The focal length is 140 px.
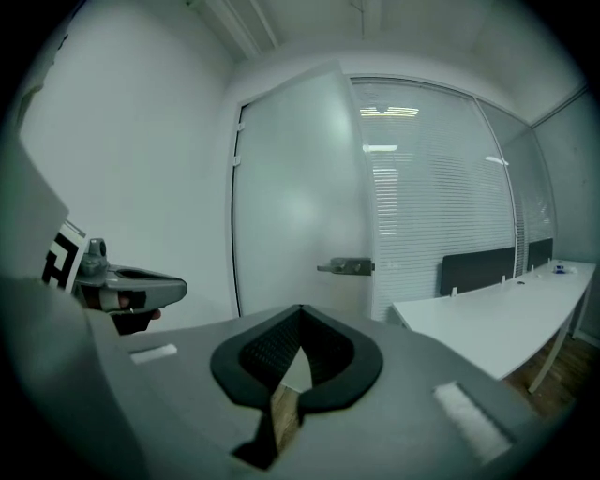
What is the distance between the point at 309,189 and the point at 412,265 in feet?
2.251

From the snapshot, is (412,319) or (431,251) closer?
(412,319)

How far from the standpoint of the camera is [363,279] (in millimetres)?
690

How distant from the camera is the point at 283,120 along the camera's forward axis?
0.826 m

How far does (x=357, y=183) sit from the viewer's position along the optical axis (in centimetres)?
70.4

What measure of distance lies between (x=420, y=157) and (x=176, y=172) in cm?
147.9

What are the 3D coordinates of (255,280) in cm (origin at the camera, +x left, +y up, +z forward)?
(29.7, -27.3, 85.8)

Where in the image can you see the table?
(506, 319)

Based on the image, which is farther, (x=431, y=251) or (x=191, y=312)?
(x=191, y=312)

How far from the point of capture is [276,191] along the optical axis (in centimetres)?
82.8

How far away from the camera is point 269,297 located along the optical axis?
32.75 inches

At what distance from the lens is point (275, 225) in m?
0.826

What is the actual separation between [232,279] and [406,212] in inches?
44.00

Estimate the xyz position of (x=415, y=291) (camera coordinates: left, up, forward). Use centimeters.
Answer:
(-60.3, -28.2, 60.5)

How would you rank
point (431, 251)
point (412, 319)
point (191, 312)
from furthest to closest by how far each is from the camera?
point (191, 312), point (431, 251), point (412, 319)

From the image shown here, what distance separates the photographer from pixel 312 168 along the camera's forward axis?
77.0cm

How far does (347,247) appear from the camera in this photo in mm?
717

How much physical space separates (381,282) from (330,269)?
0.903 feet
